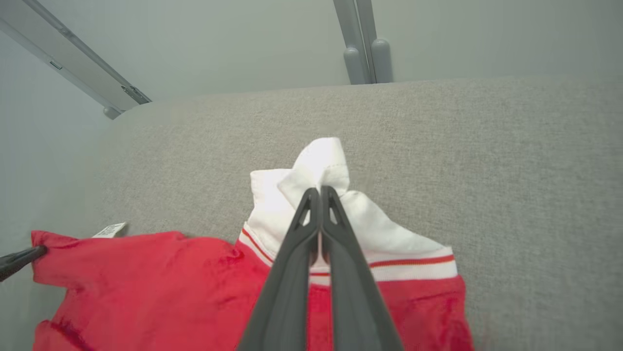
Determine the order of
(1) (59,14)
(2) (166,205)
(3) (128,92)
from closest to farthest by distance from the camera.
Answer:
(2) (166,205)
(1) (59,14)
(3) (128,92)

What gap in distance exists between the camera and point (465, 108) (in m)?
0.235

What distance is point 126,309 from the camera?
215 mm

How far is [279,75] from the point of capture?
69.0 centimetres

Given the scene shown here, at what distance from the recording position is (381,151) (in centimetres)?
23.1

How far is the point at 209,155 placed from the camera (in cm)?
30.1

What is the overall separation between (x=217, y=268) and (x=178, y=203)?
10.9cm

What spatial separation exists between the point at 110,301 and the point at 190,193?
0.416 feet

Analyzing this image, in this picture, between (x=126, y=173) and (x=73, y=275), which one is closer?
(x=73, y=275)

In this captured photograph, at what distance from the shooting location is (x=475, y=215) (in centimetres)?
17.5

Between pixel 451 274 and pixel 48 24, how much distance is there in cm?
131.5

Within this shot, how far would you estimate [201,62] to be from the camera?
75.3cm

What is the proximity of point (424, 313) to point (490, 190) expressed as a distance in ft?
0.351

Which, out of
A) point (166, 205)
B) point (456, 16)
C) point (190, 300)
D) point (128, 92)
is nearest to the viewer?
point (190, 300)

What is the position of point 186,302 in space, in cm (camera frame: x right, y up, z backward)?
(-10.1, -10.3, -19.4)

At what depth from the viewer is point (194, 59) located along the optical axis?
0.752 metres

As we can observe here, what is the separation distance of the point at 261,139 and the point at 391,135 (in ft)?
0.489

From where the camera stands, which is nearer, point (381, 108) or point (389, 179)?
point (389, 179)

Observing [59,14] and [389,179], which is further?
[59,14]

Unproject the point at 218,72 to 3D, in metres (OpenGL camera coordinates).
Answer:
(-0.293, 0.330, -0.764)

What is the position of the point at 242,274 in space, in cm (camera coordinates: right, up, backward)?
(-5.5, -8.0, -19.4)

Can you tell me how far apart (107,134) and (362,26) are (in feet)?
1.799

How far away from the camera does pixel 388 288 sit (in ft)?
0.461
